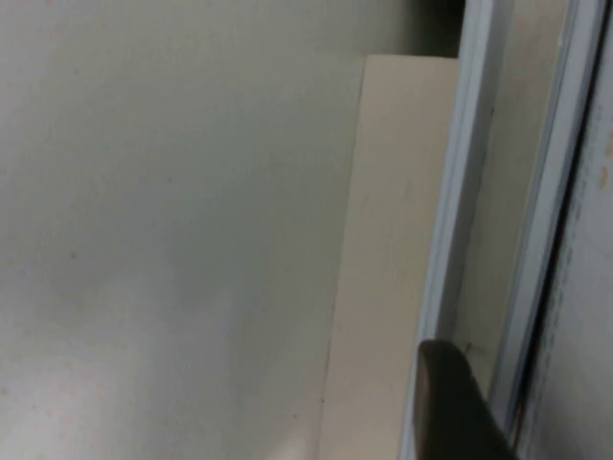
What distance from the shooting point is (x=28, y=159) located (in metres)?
0.091

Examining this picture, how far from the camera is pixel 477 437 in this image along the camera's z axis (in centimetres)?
7.8

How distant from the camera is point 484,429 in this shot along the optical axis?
0.080 m

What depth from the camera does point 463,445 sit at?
77 millimetres

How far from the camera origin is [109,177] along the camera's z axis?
0.106 meters
